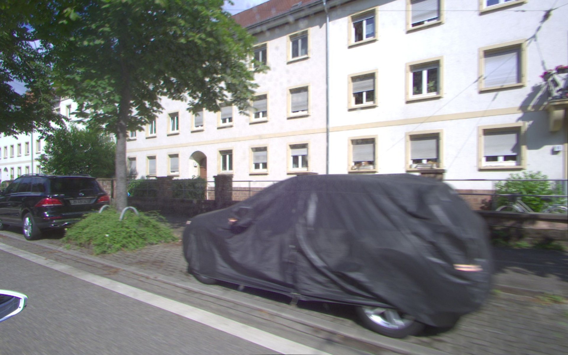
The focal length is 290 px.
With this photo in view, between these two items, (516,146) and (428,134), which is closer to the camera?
(516,146)

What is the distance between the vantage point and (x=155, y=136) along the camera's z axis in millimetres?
23044

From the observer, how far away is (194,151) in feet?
67.8

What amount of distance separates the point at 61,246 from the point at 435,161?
13510 mm

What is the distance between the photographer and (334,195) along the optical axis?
350cm

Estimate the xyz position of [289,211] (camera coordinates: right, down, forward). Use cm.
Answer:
(7, 35, 375)

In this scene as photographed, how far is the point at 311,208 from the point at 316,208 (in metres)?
0.07

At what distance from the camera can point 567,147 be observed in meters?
10.3

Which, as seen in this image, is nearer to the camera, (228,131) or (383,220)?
(383,220)

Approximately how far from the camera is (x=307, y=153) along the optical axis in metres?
16.0

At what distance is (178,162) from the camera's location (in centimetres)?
2182

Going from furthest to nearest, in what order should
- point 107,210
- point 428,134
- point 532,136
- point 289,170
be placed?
point 289,170
point 428,134
point 532,136
point 107,210

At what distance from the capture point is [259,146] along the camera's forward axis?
17547 mm

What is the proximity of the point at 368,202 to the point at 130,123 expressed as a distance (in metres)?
7.31

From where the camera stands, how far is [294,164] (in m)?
16.8

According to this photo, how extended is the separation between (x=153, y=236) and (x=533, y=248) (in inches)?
338

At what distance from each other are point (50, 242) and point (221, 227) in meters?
6.05

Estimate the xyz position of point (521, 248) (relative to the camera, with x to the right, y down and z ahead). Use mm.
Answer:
(4959, 1310, 6065)

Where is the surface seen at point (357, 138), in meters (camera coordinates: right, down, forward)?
(3.60, -2.09, 14.36)

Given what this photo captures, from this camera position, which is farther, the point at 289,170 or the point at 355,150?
the point at 289,170

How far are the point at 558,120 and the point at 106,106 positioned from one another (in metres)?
14.0

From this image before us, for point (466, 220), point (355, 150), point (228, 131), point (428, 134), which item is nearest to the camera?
point (466, 220)

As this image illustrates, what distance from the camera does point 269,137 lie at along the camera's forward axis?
17125 millimetres
